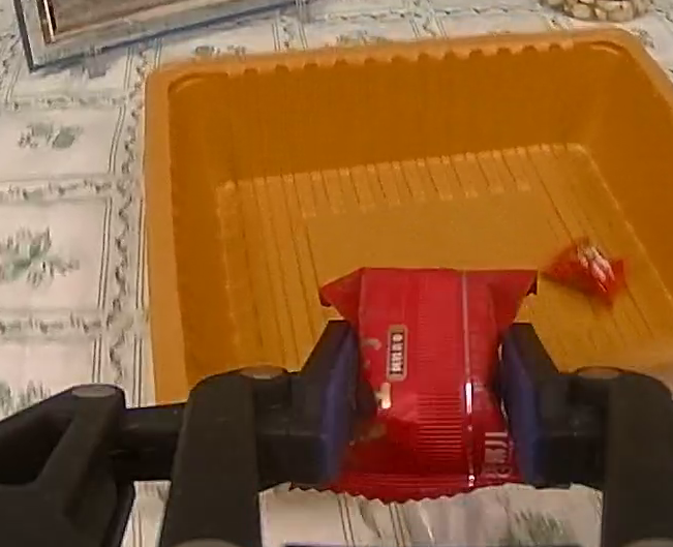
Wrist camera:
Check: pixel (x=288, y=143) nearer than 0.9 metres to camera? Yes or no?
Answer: yes
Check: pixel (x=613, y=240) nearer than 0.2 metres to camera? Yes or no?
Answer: no
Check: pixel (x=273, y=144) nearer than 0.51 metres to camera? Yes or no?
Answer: yes
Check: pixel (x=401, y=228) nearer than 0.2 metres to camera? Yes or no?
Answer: no
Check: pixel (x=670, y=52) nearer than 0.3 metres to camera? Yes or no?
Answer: no
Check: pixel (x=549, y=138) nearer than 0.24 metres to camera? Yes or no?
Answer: no
